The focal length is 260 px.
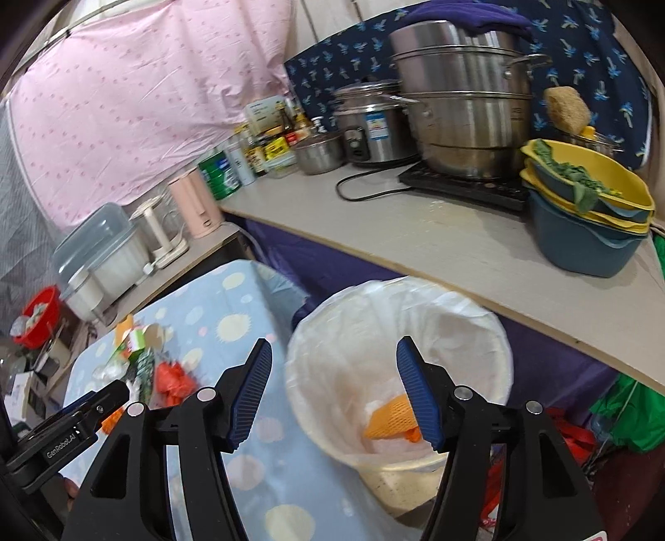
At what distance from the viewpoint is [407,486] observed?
0.329 meters

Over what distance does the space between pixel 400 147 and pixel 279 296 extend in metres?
0.519

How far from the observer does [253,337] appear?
38.1 centimetres

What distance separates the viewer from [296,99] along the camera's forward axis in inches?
42.09

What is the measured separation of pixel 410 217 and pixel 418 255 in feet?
0.387

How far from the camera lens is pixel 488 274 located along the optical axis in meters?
0.300

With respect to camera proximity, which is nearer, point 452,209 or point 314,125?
point 452,209

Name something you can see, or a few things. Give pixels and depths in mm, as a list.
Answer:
- lined bin [457, 316]: 291 mm

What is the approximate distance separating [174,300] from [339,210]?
0.429 metres

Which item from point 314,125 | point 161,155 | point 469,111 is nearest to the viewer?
point 469,111

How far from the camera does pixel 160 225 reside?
700 mm

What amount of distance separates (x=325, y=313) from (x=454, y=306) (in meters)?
0.166

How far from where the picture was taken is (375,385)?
448 mm

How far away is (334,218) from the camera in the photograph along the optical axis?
524 millimetres

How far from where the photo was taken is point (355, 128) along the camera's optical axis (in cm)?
62.2

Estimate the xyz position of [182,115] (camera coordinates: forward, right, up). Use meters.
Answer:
(0.759, -0.622, 0.671)

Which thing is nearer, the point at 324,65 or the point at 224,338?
the point at 224,338

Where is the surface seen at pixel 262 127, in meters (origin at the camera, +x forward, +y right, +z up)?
(1.024, -0.339, 0.710)
